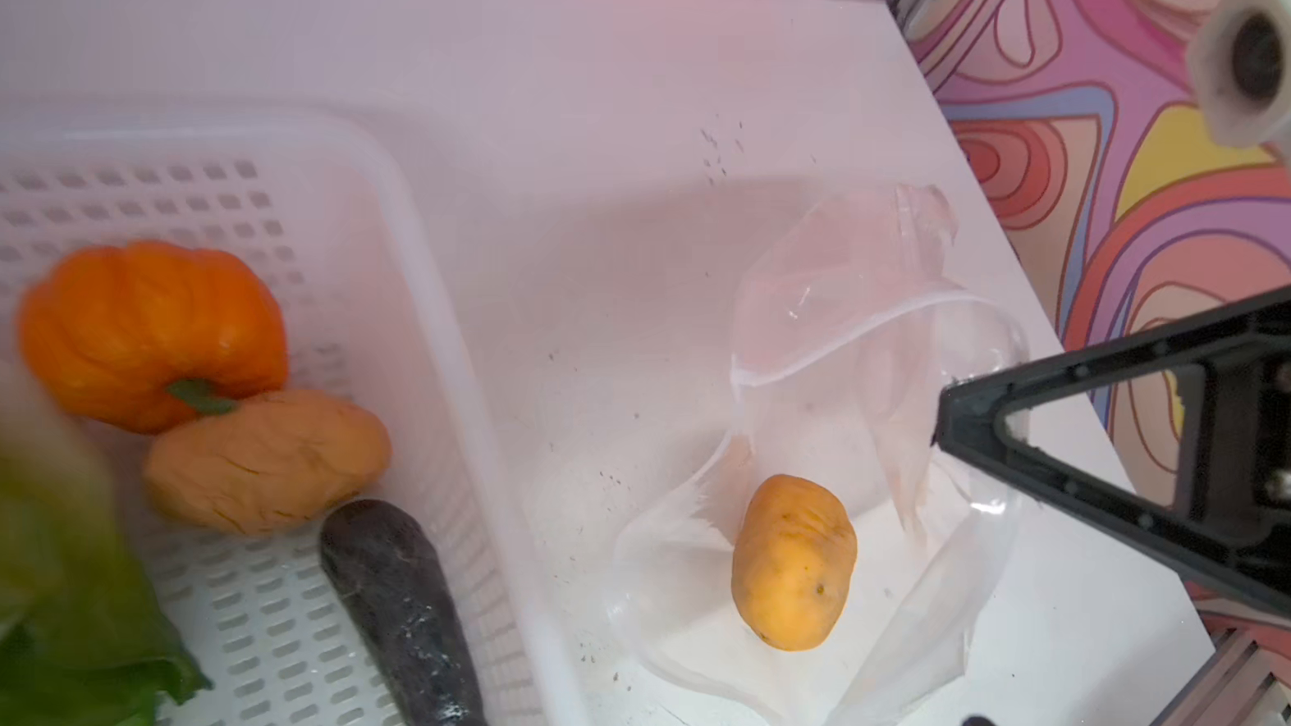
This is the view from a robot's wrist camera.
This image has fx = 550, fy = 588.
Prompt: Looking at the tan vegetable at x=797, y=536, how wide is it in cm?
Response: About 5.7 centimeters

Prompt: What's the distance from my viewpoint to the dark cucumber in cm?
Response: About 24.0 centimeters

